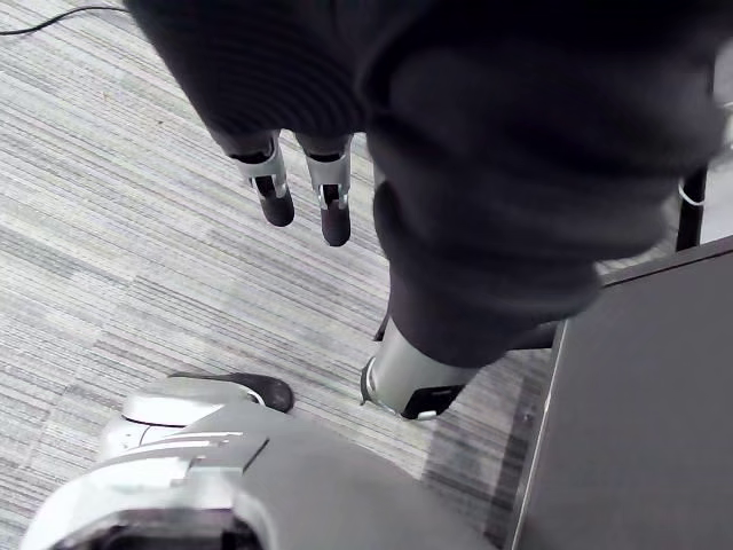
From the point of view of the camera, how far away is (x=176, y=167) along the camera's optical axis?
1.896 feet

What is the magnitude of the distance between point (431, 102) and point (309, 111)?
0.117ft

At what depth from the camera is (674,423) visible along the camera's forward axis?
0.288m

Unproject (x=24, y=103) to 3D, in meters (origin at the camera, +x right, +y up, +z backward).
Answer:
(-0.543, 0.285, -0.529)

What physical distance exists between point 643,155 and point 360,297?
0.584 meters

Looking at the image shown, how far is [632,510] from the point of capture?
0.291 meters

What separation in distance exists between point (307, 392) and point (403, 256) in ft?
1.778

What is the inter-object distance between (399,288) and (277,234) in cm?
55.9

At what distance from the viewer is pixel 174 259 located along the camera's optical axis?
551 mm

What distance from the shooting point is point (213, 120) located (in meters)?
0.087

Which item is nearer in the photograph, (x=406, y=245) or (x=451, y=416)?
(x=406, y=245)

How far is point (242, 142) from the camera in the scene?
0.106m

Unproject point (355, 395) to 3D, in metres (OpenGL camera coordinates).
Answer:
(-0.033, -0.186, -0.594)

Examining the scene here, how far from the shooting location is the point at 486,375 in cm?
67.3

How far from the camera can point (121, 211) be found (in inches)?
21.35

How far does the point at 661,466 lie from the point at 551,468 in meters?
0.125

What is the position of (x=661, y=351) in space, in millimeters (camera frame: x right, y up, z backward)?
(268, -60, -324)

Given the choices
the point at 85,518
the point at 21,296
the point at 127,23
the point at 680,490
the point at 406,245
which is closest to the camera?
the point at 406,245

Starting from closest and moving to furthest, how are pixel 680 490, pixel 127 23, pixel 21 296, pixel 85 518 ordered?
pixel 85 518 < pixel 680 490 < pixel 21 296 < pixel 127 23

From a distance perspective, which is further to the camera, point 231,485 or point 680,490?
point 680,490

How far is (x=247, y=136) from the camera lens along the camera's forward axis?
98 mm

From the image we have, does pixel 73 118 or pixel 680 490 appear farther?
pixel 73 118

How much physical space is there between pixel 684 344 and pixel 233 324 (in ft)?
1.846
